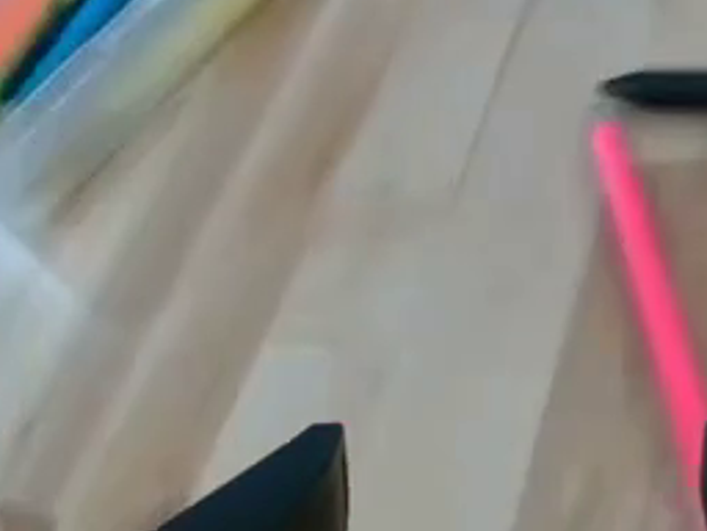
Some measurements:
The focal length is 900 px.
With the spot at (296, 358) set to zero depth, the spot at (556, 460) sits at -0.06 m.
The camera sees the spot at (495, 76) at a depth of 0.27 m.
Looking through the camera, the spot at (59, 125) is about 0.33 m away.
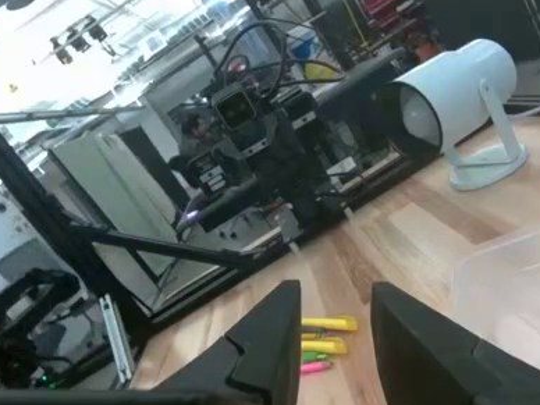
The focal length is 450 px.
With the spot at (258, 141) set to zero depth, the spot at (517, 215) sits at -0.13 m.
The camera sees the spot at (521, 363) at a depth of 0.06 m.
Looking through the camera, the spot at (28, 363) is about 0.87 m away.
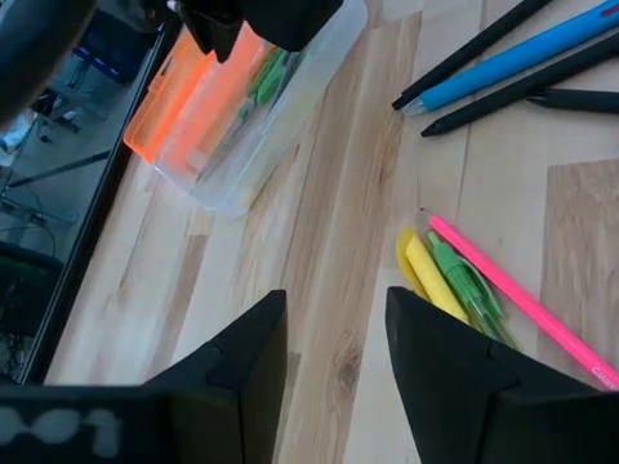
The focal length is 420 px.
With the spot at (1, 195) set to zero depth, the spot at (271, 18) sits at -2.57 m.
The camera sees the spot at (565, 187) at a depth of 0.20 m.
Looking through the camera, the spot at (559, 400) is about 0.05 m away.
